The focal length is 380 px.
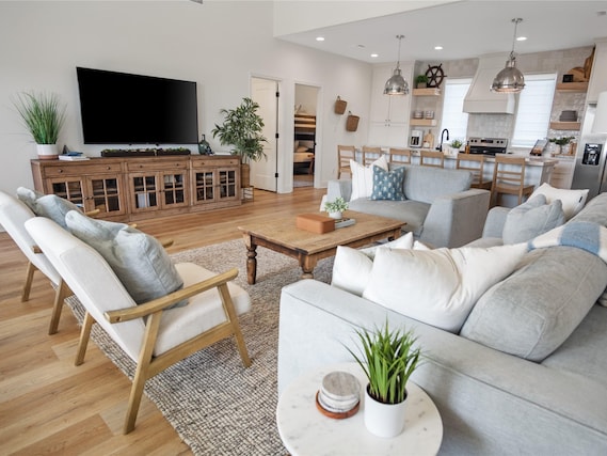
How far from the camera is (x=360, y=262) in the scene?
1387 millimetres

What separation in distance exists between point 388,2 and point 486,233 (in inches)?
136

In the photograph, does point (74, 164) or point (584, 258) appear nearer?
point (584, 258)

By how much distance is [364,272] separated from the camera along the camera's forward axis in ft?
4.48

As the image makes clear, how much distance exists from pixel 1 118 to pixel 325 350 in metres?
4.76

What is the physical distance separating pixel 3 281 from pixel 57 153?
1.91 m

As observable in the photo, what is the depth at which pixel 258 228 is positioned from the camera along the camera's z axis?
9.64ft

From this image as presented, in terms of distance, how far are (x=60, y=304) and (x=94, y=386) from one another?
66 cm

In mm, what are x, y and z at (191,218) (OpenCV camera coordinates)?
(-1541, -133, 5230)

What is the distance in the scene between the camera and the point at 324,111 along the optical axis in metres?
7.74

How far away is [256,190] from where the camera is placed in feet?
25.1

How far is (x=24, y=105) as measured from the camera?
4.31 meters

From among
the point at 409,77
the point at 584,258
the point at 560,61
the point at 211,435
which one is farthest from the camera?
the point at 409,77

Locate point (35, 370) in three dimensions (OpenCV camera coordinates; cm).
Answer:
(-141, 75, 202)

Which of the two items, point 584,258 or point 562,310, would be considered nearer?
point 562,310

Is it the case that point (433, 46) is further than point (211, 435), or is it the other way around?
point (433, 46)

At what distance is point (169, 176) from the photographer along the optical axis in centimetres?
524

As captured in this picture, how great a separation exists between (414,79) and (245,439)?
26.4 ft

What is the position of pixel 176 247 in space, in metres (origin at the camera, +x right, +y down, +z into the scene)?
(-1.31, 0.20, 3.93)

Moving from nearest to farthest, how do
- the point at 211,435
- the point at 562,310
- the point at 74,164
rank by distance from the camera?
the point at 562,310 < the point at 211,435 < the point at 74,164

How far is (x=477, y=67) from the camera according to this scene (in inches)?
287

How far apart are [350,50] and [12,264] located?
6413 mm

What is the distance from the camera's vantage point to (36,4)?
13.7ft
